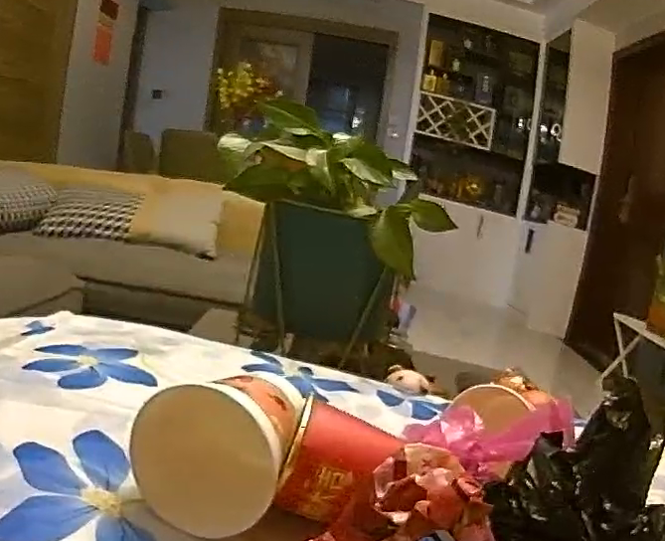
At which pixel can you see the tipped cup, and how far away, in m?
[207,454], 0.247 m

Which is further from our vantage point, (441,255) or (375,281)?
(441,255)

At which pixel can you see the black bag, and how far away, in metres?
(578, 503), 0.271 metres

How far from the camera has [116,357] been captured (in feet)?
1.375

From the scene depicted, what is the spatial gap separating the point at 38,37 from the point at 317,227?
3.076 metres

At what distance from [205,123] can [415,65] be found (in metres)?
1.867

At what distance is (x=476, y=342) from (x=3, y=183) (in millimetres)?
2683

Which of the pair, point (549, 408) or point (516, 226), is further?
point (516, 226)

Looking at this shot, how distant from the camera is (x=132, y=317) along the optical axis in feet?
5.216

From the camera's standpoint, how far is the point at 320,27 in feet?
16.354

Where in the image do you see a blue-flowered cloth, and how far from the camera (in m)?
[32,503], 0.223 m

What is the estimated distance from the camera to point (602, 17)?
3978mm

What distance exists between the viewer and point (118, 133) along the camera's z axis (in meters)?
4.334

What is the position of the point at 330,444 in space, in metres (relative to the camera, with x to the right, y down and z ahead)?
(0.000, 0.076, 0.261)

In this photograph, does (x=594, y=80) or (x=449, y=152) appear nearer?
(x=594, y=80)

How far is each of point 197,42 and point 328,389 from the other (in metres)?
5.061

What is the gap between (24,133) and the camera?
118.52 inches

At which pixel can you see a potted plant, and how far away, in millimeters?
[330,226], 674 millimeters

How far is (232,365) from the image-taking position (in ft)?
1.635

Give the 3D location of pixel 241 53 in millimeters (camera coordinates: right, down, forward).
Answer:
(-707, -1921, 5062)

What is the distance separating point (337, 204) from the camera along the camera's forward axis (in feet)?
2.213
